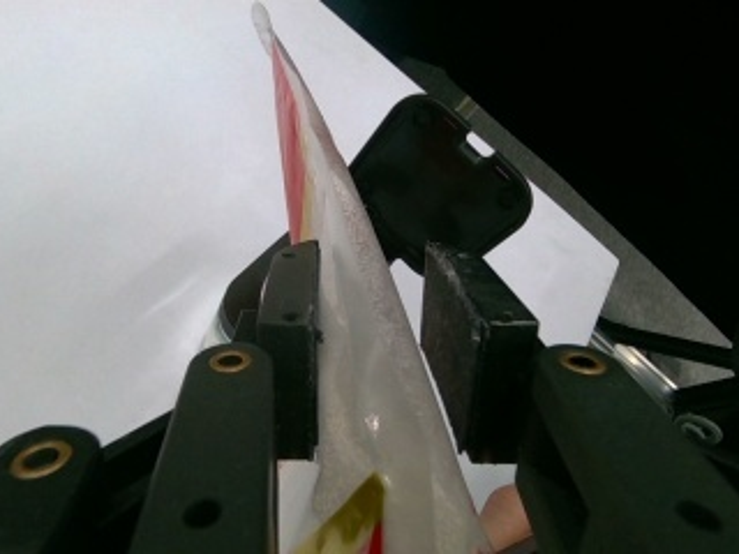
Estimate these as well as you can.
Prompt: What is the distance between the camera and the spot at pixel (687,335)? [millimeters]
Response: 1451 millimeters.

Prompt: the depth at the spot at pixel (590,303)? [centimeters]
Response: 43.0 centimeters.

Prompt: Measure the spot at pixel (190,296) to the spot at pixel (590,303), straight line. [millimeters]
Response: 320 millimeters.

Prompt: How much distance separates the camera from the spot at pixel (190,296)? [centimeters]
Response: 28.6 centimeters.

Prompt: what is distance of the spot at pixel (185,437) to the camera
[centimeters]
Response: 5.8 centimeters.

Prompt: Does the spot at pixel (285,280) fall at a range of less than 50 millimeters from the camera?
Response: No.

